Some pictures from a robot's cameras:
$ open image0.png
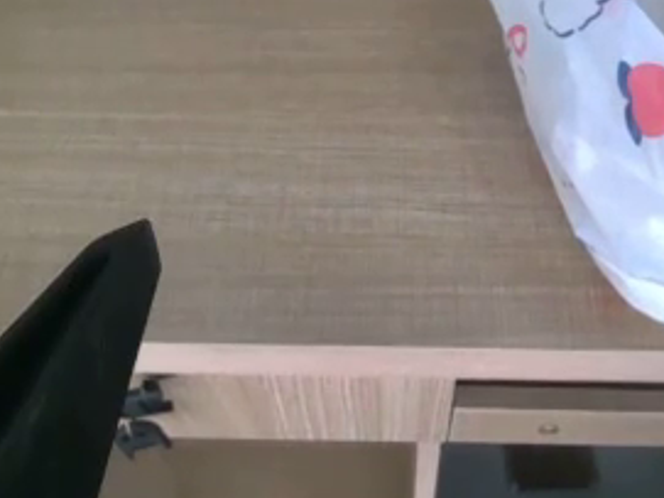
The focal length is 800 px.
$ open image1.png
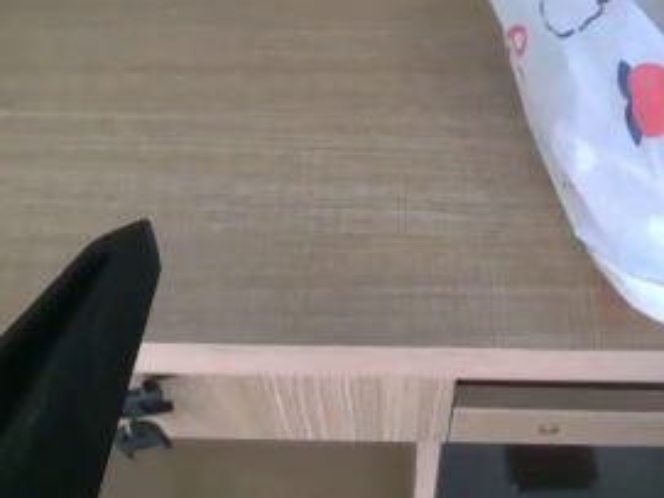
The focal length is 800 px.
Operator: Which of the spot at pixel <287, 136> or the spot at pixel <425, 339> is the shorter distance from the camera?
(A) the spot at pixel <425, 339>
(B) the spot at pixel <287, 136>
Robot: (A)
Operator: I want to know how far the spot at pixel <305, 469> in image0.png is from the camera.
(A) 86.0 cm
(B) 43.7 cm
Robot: (A)
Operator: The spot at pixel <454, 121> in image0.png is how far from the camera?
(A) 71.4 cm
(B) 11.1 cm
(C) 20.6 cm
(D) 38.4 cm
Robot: (D)
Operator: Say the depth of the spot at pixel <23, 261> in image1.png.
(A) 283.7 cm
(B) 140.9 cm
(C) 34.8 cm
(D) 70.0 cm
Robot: (C)
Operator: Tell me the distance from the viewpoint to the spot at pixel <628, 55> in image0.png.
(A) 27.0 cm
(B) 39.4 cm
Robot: (A)
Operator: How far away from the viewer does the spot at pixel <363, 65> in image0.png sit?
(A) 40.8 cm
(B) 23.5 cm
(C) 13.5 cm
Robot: (A)
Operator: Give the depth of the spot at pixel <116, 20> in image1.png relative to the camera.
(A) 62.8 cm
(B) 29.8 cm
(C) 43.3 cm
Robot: (C)
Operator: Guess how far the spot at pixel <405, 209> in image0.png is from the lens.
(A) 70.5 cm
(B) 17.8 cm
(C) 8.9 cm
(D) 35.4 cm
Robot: (D)
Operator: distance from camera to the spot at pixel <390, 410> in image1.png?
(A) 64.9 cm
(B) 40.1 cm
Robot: (B)
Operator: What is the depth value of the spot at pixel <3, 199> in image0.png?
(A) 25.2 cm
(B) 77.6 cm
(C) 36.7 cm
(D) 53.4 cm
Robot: (C)
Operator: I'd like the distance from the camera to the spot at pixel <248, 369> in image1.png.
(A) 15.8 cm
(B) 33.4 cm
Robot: (B)
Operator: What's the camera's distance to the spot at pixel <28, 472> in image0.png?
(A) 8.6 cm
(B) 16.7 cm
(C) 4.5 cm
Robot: (A)
